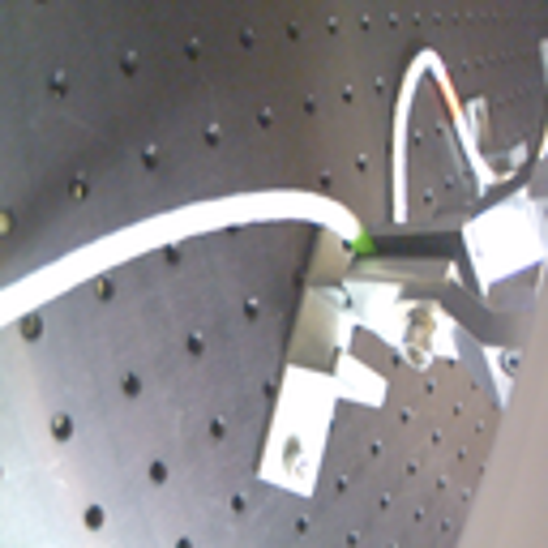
What is the depth value of point 177,425? Answer: 14.6 cm
Given point 104,515 and point 203,455, return the one farther from the camera. Answer: point 203,455
How far is point 203,404 from me, looking through this camera? Answer: 15.2 cm
Please tell me the depth of point 117,173 as seen from the camera. Answer: 13.4 cm
Find the depth of point 413,147. Answer: 22.7 cm
From where this photo was taken, how far away is point 241,400? Answer: 16.1 cm
Compute the norm of the vector from point 177,425 to point 117,173. Answer: 6.4 cm
